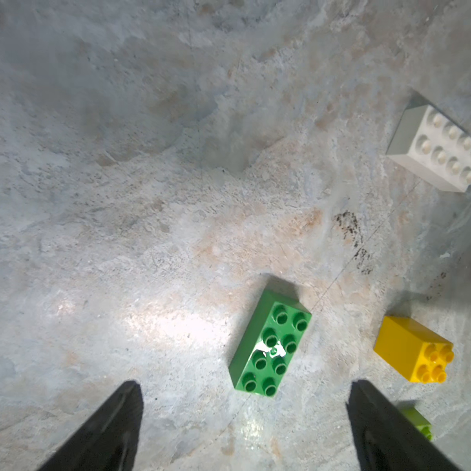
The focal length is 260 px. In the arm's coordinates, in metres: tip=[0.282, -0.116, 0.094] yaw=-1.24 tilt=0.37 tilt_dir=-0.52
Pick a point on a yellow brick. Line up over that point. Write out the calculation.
Yellow brick: pixel (413, 349)
Where the gripper would land: (208, 290)
Offset right in the image ≈ 0.148 m
Offset up in the image ≈ -0.050 m
Image right, in the arm's axes = (cos(yaw), sin(yaw)) = (cos(-1.24), sin(-1.24)) = (0.325, -0.946)
Image up, in the arm's axes = (-sin(yaw), cos(yaw)) = (0.946, 0.325)
Move = offset right × image right + offset up × image up = 0.148 × (0.325, -0.946) + (-0.050) × (0.946, 0.325) = (0.001, -0.156) m
Goal = tip + move = (0.282, -0.116) + (0.001, -0.156) = (0.283, -0.272) m
Distance to move = √(0.001² + (-0.156)²) = 0.156 m
Already lined up (within 0.02 m)? 0.156 ≥ 0.02, so no
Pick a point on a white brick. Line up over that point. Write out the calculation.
White brick: pixel (426, 134)
Where the gripper would land: (208, 290)
Offset right in the image ≈ 0.143 m
Offset up in the image ≈ 0.095 m
Image right, in the arm's axes = (cos(yaw), sin(yaw)) = (cos(-1.24), sin(-1.24)) = (0.325, -0.946)
Image up, in the arm's axes = (-sin(yaw), cos(yaw)) = (0.946, 0.325)
Move = offset right × image right + offset up × image up = 0.143 × (0.325, -0.946) + 0.095 × (0.946, 0.325) = (0.136, -0.104) m
Goal = tip + move = (0.282, -0.116) + (0.136, -0.104) = (0.418, -0.220) m
Distance to move = √(0.136² + (-0.104)²) = 0.171 m
Already lined up (within 0.02 m)? 0.171 ≥ 0.02, so no
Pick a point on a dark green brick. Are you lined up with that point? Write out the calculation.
Dark green brick: pixel (280, 321)
Where the gripper would land: (208, 290)
Offset right in the image ≈ 0.043 m
Offset up in the image ≈ -0.018 m
Image right, in the arm's axes = (cos(yaw), sin(yaw)) = (cos(-1.24), sin(-1.24)) = (0.325, -0.946)
Image up, in the arm's axes = (-sin(yaw), cos(yaw)) = (0.946, 0.325)
Move = offset right × image right + offset up × image up = 0.043 × (0.325, -0.946) + (-0.018) × (0.946, 0.325) = (-0.003, -0.047) m
Goal = tip + move = (0.282, -0.116) + (-0.003, -0.047) = (0.279, -0.163) m
Distance to move = √((-0.003)² + (-0.047)²) = 0.047 m
Lined up (within 0.02 m)? 0.047 ≥ 0.02, so no
